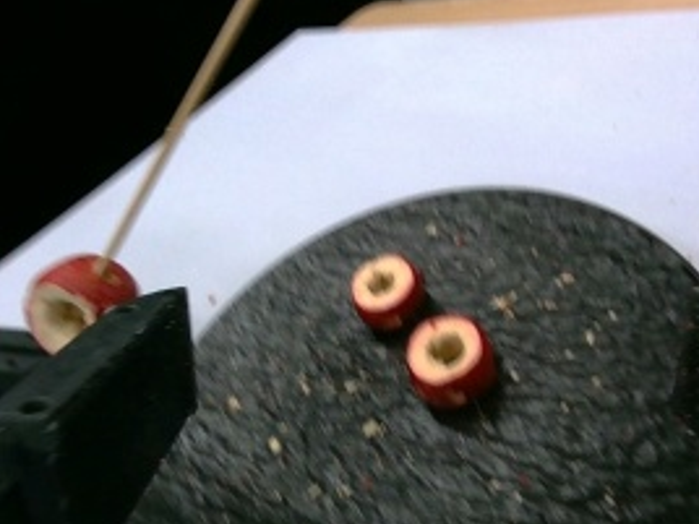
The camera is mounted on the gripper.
Determine the additional camera distance of the spot at x=575, y=340 over the plate @ x=585, y=475. -> About 3.1 cm.
Determine the additional camera distance of the spot at x=577, y=282 over the spot at x=460, y=488. -> About 2.8 cm.
Depth reading at the spot at x=160, y=514? -> About 19.9 cm.
Compute the norm of the vector from the plate @ x=585, y=475 to the spot at x=575, y=340. -> About 4.7 cm.
The spot at x=40, y=314 is how far from the camera? -> About 17.3 cm.
Could you estimate how far the spot at x=522, y=280 is from the camera? -> About 21.2 cm.
Would you say the spot at x=173, y=507 sits under 10 cm away from the camera? -> No.
